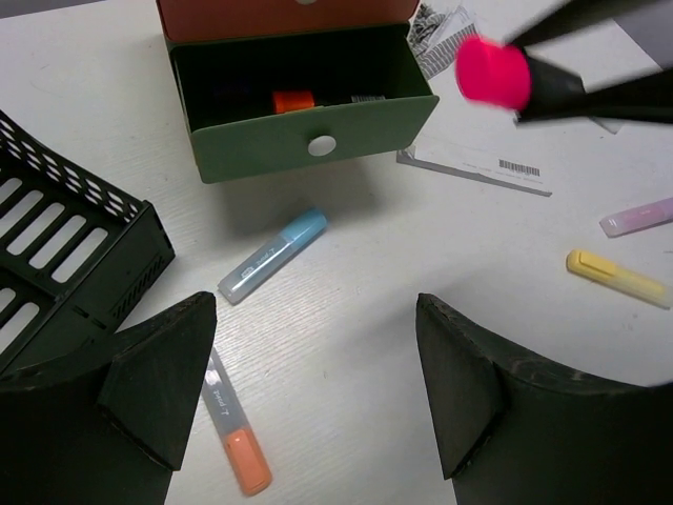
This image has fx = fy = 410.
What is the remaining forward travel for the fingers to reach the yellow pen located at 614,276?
roughly 0.172 m
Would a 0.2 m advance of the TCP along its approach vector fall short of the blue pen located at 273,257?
no
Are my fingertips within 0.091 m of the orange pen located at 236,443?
no
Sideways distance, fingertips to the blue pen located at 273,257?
0.045 m left
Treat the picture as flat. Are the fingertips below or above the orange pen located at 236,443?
above
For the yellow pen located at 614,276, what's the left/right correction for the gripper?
0.300 m right
